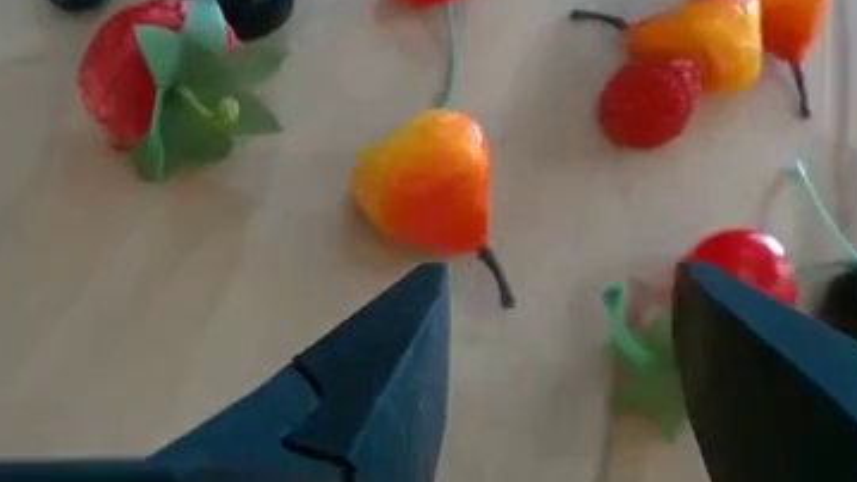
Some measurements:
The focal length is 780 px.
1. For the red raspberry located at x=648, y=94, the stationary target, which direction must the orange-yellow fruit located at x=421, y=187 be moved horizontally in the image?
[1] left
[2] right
2
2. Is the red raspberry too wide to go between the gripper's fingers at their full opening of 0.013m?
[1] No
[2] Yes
2
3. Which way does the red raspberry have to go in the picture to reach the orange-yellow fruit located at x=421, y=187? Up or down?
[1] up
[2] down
2
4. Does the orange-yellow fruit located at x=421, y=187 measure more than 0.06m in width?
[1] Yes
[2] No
2
